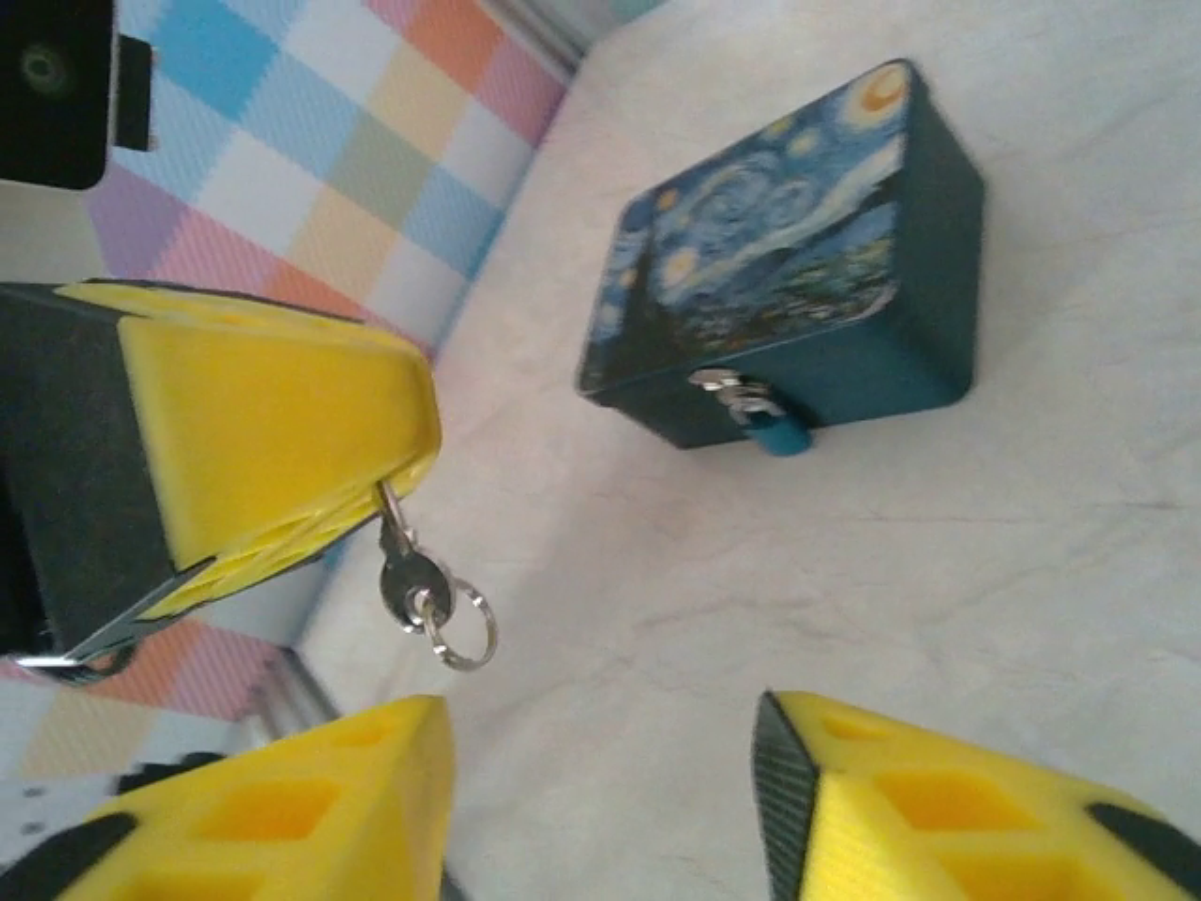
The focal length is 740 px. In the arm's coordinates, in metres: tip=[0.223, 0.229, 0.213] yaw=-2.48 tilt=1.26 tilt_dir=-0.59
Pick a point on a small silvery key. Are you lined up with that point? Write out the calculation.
Small silvery key: at (402, 580)
Where the gripper would land if lowered vertically: (1115, 895)
Offset right in the picture ≈ -0.029 m
Offset up in the picture ≈ 0.026 m
Picture right, in the arm's axes = (cos(yaw), sin(yaw)) = (cos(-2.48), sin(-2.48)) = (-0.789, -0.614)
Picture up, in the arm's axes = (-sin(yaw), cos(yaw)) = (0.614, -0.789)
Move = offset right * picture right + offset up * picture up = -0.029 * (-0.789, -0.614) + 0.026 * (0.614, -0.789) = (0.039, -0.003) m
New position = tip + move = (0.223, 0.229) + (0.039, -0.003) = (0.262, 0.226) m
Length of the move = sqrt(0.039^2 + (-0.003)^2) = 0.039 m
Lined up (within 0.02 m)? 0.039 >= 0.02, so no
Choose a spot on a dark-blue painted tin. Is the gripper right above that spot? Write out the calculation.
Dark-blue painted tin: at (787, 265)
Where the gripper would land if lowered vertically: (1115, 895)
Offset right in the picture ≈ -0.010 m
Offset up in the picture ≈ 0.216 m
Picture right, in the arm's axes = (cos(yaw), sin(yaw)) = (cos(-2.48), sin(-2.48)) = (-0.789, -0.614)
Picture up, in the arm's axes = (-sin(yaw), cos(yaw)) = (0.614, -0.789)
Move = offset right * picture right + offset up * picture up = -0.010 * (-0.789, -0.614) + 0.216 * (0.614, -0.789) = (0.141, -0.164) m
New position = tip + move = (0.223, 0.229) + (0.141, -0.164) = (0.364, 0.065) m
Length of the move = sqrt(0.141^2 + (-0.164)^2) = 0.216 m
Lined up (within 0.02 m)? 0.216 >= 0.02, so no
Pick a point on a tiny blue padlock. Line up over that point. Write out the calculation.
Tiny blue padlock: at (779, 436)
Where the gripper would land if lowered vertically: (1115, 895)
Offset right in the picture ≈ -0.060 m
Offset up in the picture ≈ 0.190 m
Picture right, in the arm's axes = (cos(yaw), sin(yaw)) = (cos(-2.48), sin(-2.48)) = (-0.789, -0.614)
Picture up, in the arm's axes = (-sin(yaw), cos(yaw)) = (0.614, -0.789)
Move = offset right * picture right + offset up * picture up = -0.060 * (-0.789, -0.614) + 0.190 * (0.614, -0.789) = (0.164, -0.113) m
New position = tip + move = (0.223, 0.229) + (0.164, -0.113) = (0.387, 0.116) m
Length of the move = sqrt(0.164^2 + (-0.113)^2) = 0.199 m
Lined up before the move (within 0.02 m)? 0.199 >= 0.02, so no
